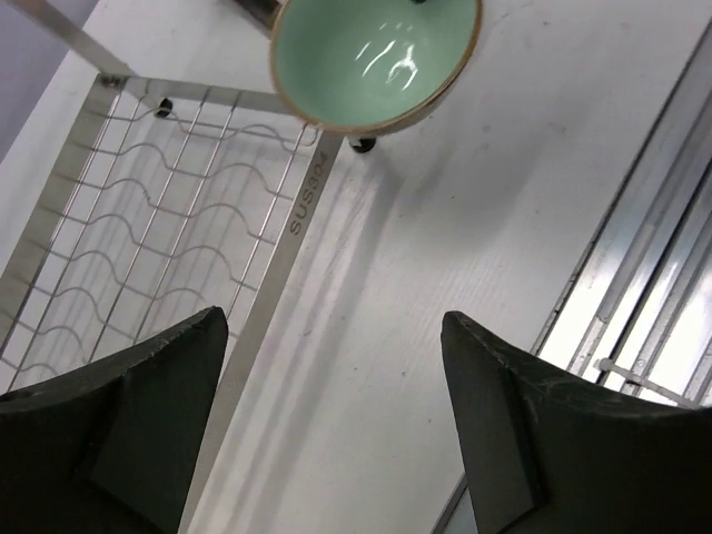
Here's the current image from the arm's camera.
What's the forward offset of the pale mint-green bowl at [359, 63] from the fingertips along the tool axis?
Approximately 19.7 centimetres

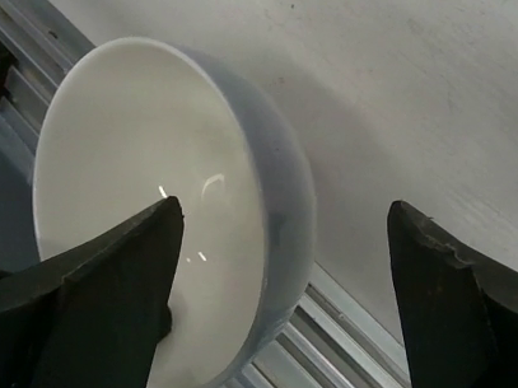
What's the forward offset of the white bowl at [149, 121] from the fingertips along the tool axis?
Approximately 5.7 centimetres

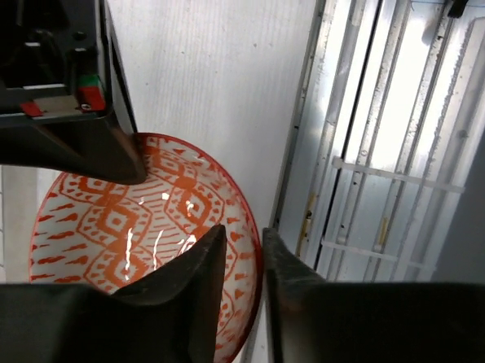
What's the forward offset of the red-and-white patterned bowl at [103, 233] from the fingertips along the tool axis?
Approximately 1.4 centimetres

